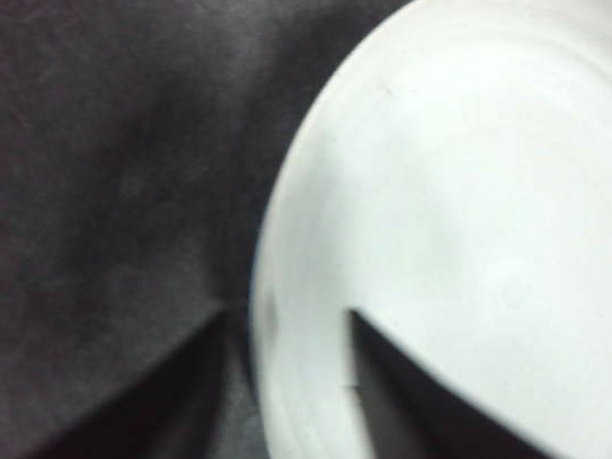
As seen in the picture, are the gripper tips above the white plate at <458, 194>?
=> No.
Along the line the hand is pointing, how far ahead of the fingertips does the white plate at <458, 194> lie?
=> Estimated 6.7 cm.
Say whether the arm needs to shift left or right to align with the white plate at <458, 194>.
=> Should be right.
